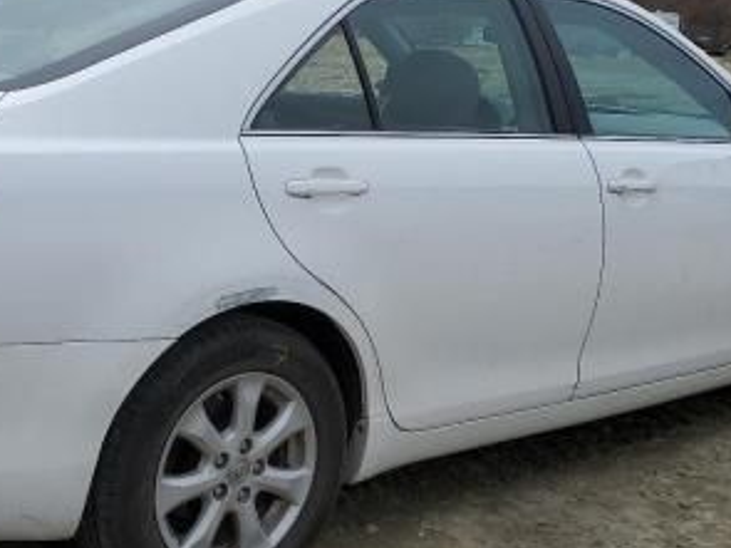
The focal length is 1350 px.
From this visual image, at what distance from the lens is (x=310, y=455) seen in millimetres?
3269

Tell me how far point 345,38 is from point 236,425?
40.4 inches

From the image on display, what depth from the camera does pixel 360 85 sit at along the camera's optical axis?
3452mm

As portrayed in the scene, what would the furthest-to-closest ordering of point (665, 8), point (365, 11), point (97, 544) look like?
1. point (665, 8)
2. point (365, 11)
3. point (97, 544)

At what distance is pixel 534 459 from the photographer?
4.48 metres

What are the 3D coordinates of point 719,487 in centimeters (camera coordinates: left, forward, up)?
(-112, 442, -68)

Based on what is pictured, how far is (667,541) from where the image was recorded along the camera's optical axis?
395 centimetres

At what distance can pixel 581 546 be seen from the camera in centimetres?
386

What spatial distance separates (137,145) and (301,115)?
1.66 ft

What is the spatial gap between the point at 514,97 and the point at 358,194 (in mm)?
805

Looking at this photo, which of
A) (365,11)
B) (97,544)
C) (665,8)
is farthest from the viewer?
(665,8)

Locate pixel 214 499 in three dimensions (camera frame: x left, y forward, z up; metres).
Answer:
(0.35, 3.10, -0.52)

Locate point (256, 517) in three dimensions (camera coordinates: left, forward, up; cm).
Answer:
(26, 320, -58)

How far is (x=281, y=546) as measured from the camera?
10.7 feet

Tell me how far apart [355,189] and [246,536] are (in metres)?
0.87

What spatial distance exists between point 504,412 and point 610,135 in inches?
35.4

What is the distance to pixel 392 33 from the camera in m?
3.57

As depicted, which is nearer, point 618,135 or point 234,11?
point 234,11

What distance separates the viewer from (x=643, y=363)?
4191mm

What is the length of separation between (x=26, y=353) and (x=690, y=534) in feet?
7.20

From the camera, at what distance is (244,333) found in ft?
9.94

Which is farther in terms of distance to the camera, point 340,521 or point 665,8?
point 665,8

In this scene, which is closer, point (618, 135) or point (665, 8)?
point (618, 135)
